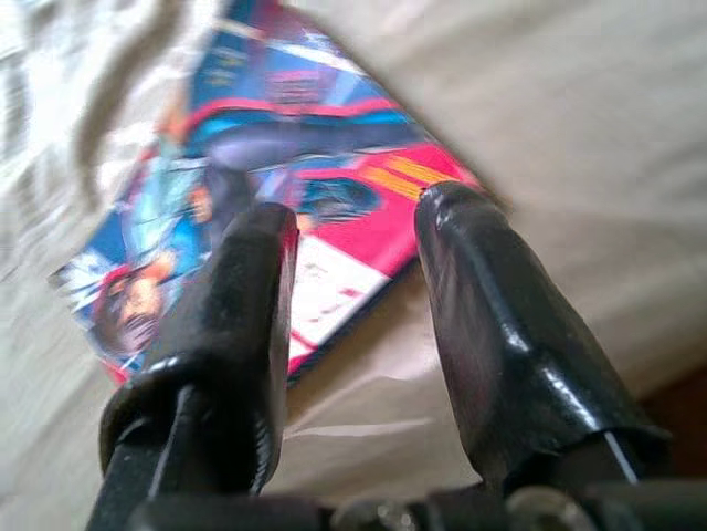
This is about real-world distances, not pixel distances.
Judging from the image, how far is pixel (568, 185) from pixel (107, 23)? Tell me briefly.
Close to 288 millimeters.
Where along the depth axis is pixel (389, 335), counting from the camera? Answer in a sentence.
That's 181 millimeters.
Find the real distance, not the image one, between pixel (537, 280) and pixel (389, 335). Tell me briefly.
~120 millimeters
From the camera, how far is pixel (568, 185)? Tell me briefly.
Approximately 154 millimeters.
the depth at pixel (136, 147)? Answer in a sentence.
That's 259 millimeters.
